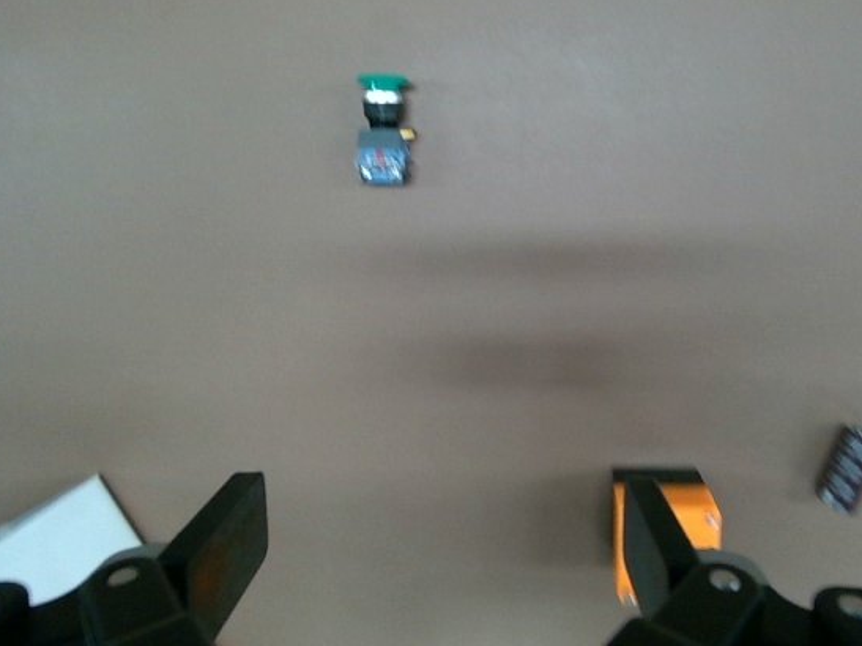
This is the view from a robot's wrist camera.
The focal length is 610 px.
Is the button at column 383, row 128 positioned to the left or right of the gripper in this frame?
Easy: left.

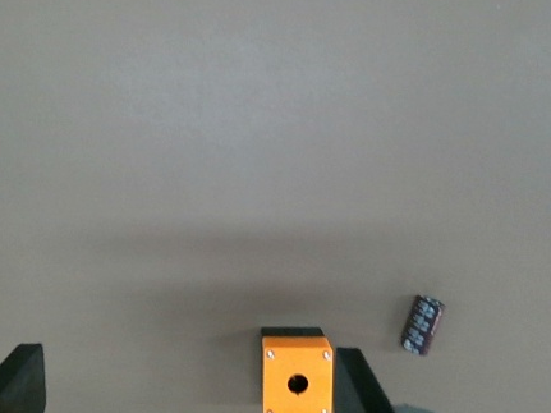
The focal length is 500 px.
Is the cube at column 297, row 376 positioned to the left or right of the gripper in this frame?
Easy: right.

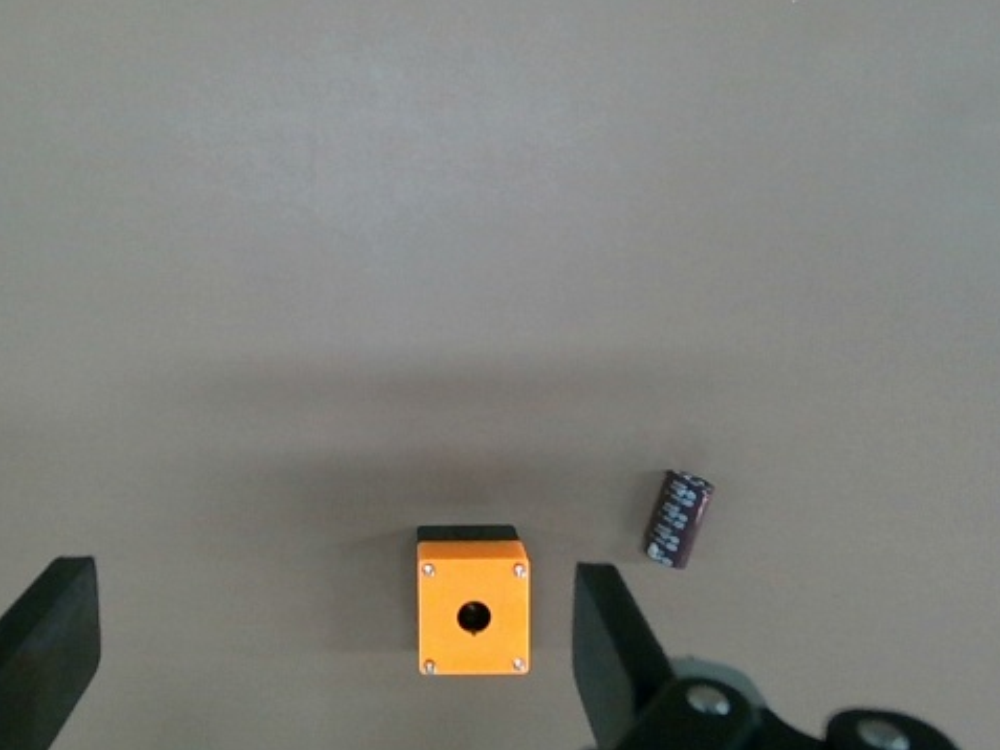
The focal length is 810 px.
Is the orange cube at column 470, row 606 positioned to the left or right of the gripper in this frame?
Easy: right.

